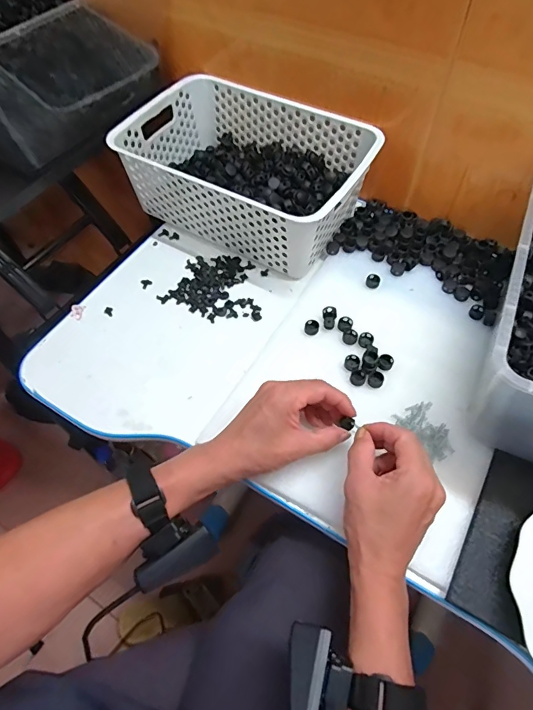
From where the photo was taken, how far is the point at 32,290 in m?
0.694

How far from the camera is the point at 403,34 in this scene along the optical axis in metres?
0.501

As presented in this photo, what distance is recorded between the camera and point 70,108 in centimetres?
57.3

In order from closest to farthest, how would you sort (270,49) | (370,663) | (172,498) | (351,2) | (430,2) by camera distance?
(370,663)
(172,498)
(430,2)
(351,2)
(270,49)

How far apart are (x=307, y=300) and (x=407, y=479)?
0.882 feet

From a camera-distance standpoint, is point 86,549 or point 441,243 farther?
point 441,243

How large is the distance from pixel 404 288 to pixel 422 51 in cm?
26.4

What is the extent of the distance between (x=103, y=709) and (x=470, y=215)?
68.7 cm

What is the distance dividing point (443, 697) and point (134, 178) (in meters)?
1.118

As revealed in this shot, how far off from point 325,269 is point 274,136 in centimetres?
23.2

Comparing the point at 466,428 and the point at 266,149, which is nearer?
the point at 466,428

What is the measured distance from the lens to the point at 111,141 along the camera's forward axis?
0.567 meters

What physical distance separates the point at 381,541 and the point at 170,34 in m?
0.710

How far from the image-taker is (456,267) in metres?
0.570

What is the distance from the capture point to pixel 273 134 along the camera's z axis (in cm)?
65.6

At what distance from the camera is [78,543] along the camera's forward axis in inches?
13.73

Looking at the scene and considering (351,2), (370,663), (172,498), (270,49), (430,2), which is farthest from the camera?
(270,49)

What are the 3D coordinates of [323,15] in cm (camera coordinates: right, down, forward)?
(6.9, -41.5, 54.5)

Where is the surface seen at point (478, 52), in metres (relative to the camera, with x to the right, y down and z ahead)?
(0.221, -0.315, 0.465)

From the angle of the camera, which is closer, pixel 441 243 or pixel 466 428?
pixel 466 428

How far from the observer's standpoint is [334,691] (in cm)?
31.2

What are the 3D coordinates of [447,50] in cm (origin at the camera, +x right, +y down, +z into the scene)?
(19.4, -32.7, 47.9)

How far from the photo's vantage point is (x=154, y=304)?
569 millimetres
